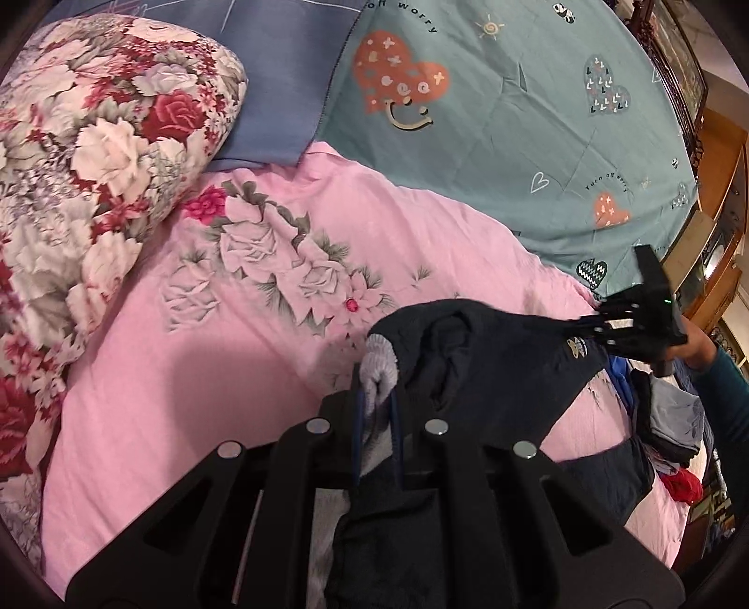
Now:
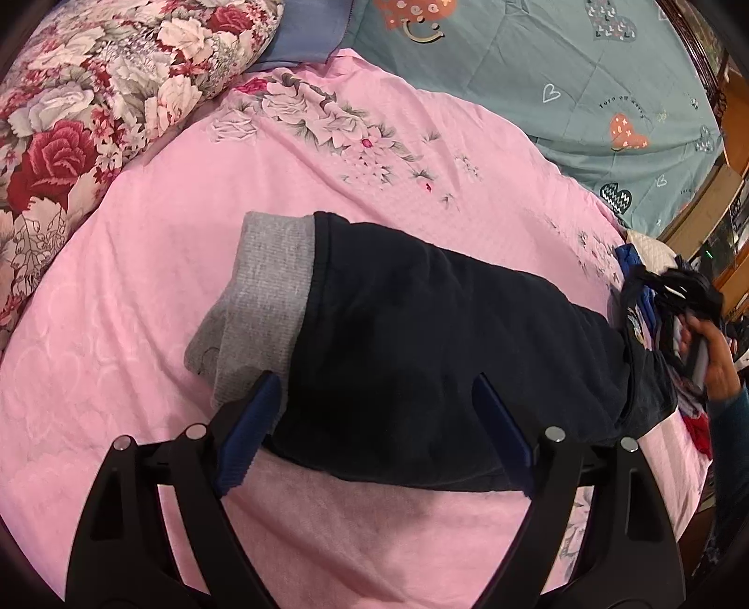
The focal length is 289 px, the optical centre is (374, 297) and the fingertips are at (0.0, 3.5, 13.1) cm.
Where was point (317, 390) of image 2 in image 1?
out of view
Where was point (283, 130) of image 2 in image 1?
[251, 298]
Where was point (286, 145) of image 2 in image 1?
[256, 332]
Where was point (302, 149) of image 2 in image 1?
[276, 334]
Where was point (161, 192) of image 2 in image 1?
[123, 428]
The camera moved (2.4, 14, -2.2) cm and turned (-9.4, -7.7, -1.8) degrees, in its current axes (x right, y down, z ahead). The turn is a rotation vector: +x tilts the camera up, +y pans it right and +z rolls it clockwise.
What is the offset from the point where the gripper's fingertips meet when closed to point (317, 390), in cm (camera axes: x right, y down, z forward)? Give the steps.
Match in image 1: out of view, so can't triangulate
Depth ≈ 10.9 cm
Right of the camera ≈ -2.2 cm
Down from the camera ≈ 3.7 cm
From the fingertips = (right, down, depth) − fingertips = (-2.2, 3.7, 10.9) − (0.0, 3.5, 13.1) = (-2.2, 0.2, -2.2) cm
Is that point where the fingertips would close? maybe
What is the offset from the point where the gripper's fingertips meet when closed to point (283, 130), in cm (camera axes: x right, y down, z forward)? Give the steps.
Match in image 1: (251, 298)
Lens distortion: too large to triangulate
Depth ≈ 25.9 cm
Right of the camera ≈ -9.6 cm
Down from the camera ≈ -17.8 cm
From the fingertips = (right, down, depth) − fingertips = (-9.6, -17.8, 25.9) − (0.0, 3.5, 13.1) = (-9.6, -21.3, 12.8) cm
Is that point where the fingertips would close? no
